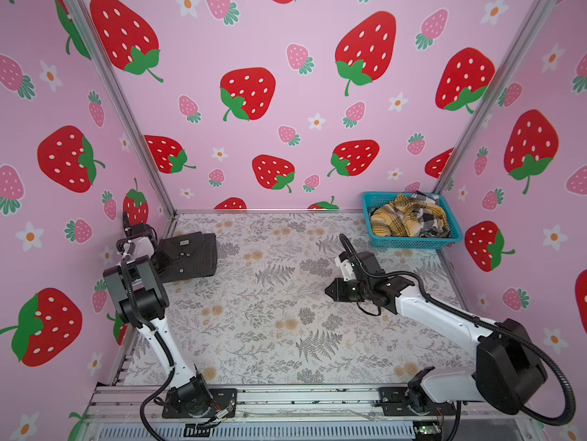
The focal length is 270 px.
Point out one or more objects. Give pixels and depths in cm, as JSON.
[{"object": "yellow plaid shirt", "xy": [396, 218], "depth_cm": 105.6}, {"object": "grey white plaid shirt", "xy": [430, 226], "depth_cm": 101.5}, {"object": "teal plastic basket", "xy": [380, 242], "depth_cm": 105.5}]
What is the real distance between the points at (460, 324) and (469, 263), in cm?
59.9
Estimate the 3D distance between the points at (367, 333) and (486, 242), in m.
0.50
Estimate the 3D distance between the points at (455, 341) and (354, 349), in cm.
40.4
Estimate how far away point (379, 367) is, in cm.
81.7
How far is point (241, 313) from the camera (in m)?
0.93
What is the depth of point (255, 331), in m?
0.89
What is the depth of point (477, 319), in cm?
46.3
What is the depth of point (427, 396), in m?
0.64
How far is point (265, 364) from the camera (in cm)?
82.3
